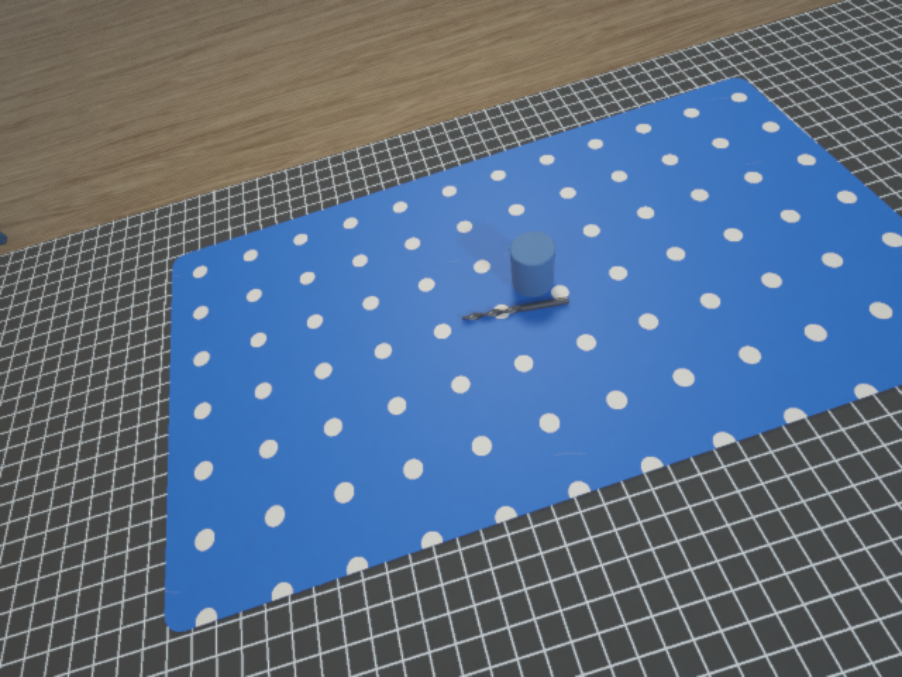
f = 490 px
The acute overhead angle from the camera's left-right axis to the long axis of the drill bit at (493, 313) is 6°.
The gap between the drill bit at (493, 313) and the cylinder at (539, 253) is 0.2 in.
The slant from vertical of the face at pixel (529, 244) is 90°.
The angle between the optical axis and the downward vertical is 32°.
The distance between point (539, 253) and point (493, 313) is 1.6 in.
